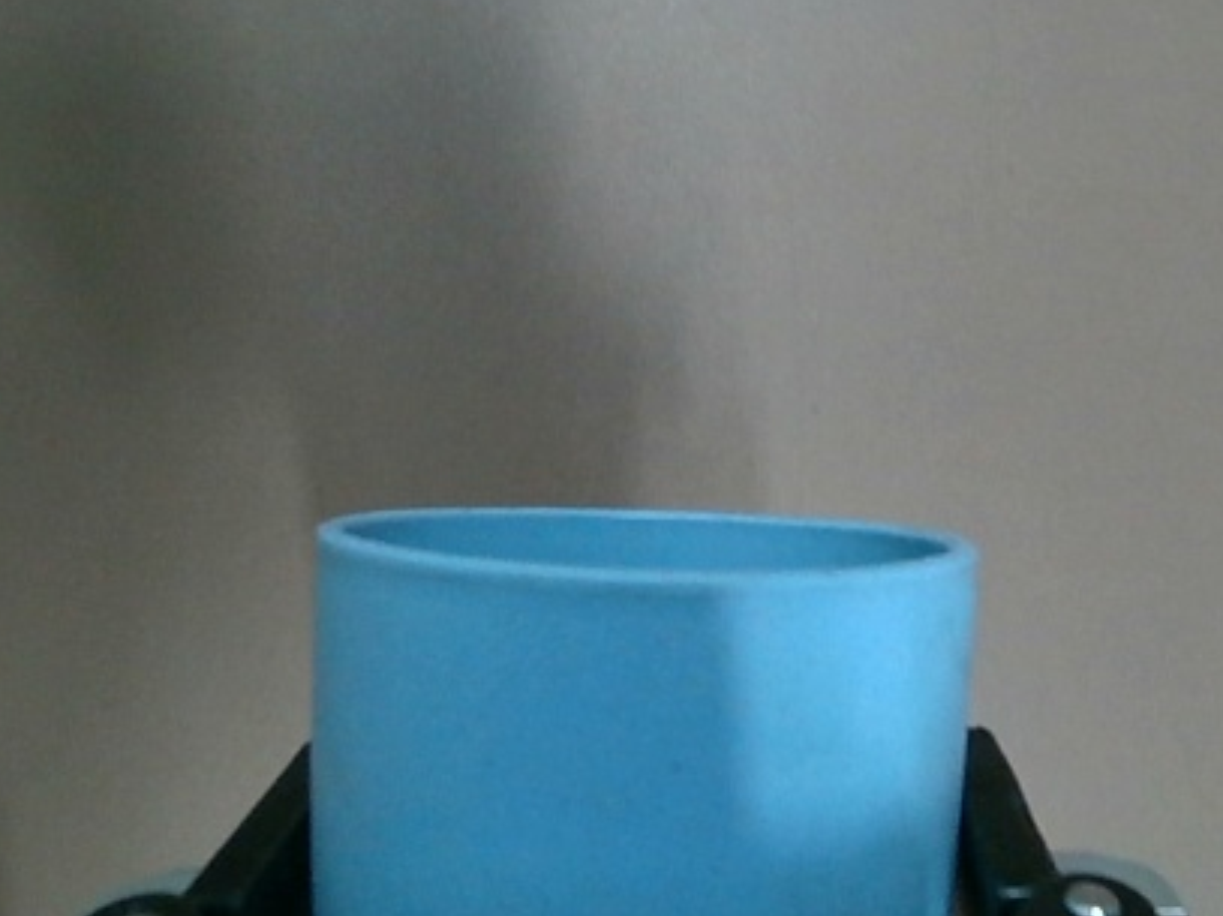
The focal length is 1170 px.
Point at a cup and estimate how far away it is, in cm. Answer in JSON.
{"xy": [638, 755], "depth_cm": 10.7}
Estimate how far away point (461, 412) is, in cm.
25.2
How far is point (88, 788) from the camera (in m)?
0.23
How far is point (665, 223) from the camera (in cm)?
26.4
